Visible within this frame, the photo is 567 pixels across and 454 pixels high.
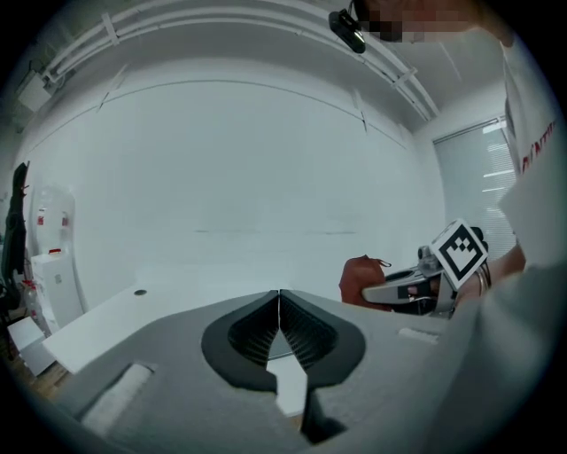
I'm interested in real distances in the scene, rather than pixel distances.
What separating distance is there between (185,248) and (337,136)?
1295 mm

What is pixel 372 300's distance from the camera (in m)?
0.169

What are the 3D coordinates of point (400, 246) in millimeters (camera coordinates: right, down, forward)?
(1194, 216, 1086)

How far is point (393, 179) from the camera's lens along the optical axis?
1117 mm

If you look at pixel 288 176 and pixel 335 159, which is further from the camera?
pixel 335 159

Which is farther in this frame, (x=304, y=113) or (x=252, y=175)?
(x=304, y=113)

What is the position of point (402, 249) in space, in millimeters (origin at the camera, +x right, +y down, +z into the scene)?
(1234, 247, 1095)

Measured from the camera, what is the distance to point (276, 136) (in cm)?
77.1

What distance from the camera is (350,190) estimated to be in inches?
35.86

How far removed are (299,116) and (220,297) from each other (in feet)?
4.259

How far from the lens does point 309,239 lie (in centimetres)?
79.0

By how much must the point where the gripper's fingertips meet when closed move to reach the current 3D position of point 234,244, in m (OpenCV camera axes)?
(-0.260, 0.044, 0.557)

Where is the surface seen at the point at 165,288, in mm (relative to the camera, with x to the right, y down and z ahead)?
(-621, 333, 530)

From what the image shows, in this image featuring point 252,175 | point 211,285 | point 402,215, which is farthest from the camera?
point 402,215

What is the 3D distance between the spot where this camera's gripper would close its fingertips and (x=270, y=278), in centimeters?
65.2

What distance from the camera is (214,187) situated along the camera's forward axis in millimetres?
653

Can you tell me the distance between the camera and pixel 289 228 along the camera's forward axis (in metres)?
0.758

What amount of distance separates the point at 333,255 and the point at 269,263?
1.384ft

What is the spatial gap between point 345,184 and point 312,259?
0.584m

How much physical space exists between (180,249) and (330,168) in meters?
1.054

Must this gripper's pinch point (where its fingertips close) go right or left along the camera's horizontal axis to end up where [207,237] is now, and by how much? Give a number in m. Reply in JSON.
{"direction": "left", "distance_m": 0.392}

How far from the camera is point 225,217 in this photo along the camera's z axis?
0.662 metres

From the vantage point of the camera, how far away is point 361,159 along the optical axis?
38.54 inches

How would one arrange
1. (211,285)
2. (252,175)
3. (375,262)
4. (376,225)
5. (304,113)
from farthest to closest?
(376,225)
(304,113)
(252,175)
(211,285)
(375,262)

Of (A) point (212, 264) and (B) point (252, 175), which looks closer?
(A) point (212, 264)

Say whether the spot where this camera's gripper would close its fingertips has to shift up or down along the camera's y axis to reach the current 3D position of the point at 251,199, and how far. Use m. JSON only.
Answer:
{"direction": "up", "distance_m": 0.198}

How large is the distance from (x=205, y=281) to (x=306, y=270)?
56.4cm
